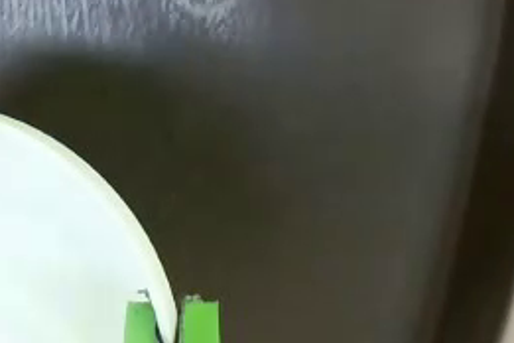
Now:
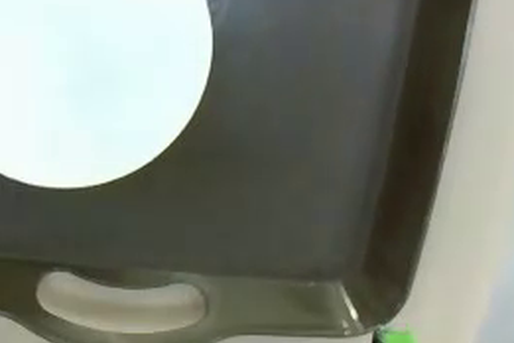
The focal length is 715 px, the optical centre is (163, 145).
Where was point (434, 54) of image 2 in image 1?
[509, 157]
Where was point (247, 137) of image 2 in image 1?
[274, 265]
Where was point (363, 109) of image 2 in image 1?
[419, 225]
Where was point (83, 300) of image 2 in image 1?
out of view
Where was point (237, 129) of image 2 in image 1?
[261, 256]
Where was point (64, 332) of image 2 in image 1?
out of view
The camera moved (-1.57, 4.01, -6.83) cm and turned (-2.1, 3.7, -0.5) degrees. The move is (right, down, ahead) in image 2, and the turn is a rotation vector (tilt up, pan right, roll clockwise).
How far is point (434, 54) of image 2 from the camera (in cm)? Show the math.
Same point in image 1: (509, 157)
Lens distortion: too large to triangulate
Depth by eye ≈ 32.7 cm
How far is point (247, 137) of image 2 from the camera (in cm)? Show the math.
Same point in image 1: (274, 265)
Lens distortion: small
With the camera's turn undone = (274, 265) rotated by (2.1, -3.7, 0.5) degrees = (226, 238)
Shift in y = 238 − 137 = 101 px
Pixels from centre = 238 − 145 = 93 px
Depth = (focal length × move down − pixels from centre × move ahead) / shift = (715 × 4.01 − 93 × (-6.83)) / 101 = (2867.15 − (-635.19)) / 101 = 3502.34 / 101 = 34.7 cm
